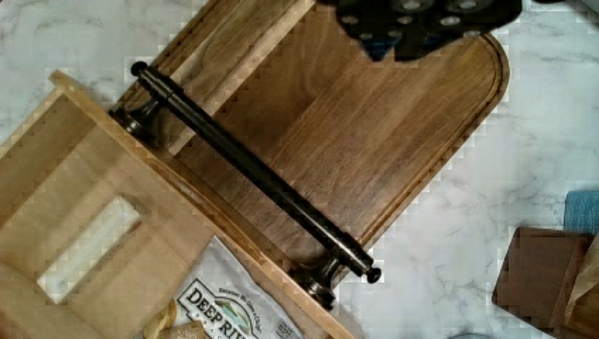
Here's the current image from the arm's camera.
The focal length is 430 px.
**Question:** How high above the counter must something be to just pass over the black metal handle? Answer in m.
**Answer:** 0.088 m.

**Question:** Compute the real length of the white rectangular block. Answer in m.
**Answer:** 0.115 m.

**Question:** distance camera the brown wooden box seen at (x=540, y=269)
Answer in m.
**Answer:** 0.397 m.

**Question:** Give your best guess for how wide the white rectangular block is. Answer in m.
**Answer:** 0.031 m.

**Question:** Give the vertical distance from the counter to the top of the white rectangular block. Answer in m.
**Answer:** 0.066 m.

